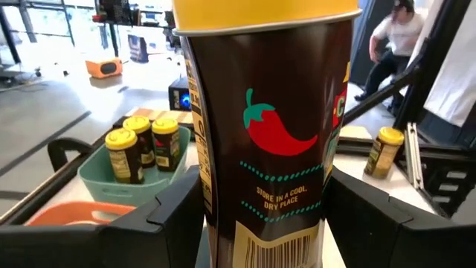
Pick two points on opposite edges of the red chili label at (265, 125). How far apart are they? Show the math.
True size: about 2.1 cm
Edges: (244, 110), (303, 152)
Size in pixels = sqrt((303 - 244)^2 + (152 - 110)^2) = 72 px
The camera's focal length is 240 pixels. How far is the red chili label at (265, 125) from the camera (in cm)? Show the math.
Distance from the camera = focal length * true size / size in pixels = 240 * 2.1 / 72 = 7.0 cm
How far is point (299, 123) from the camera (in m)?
0.07
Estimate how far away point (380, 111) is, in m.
3.01
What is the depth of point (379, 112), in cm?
298.6
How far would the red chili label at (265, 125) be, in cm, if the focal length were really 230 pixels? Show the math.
Distance from the camera = focal length * true size / size in pixels = 230 * 2.1 / 72 = 6.7 cm
